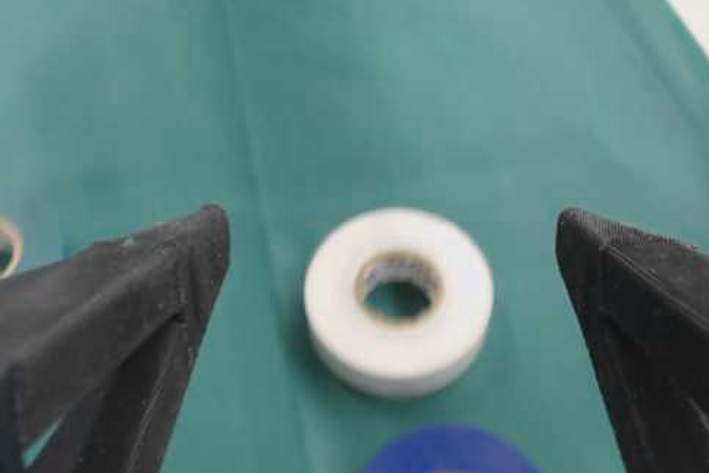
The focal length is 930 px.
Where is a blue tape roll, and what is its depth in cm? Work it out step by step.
Location: (436, 451)
Opposite edges: (367, 467), (530, 465)
Apparent size = sqrt((530 - 367)**2 + (467 - 465)**2) = 163 px
True size ~ 5.9 cm
Distance from the camera = focal length * true size / apparent size = 930 * 5.9 / 163 = 33.7 cm
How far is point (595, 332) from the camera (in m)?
0.15
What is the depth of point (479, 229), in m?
0.42
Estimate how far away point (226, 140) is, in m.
0.45
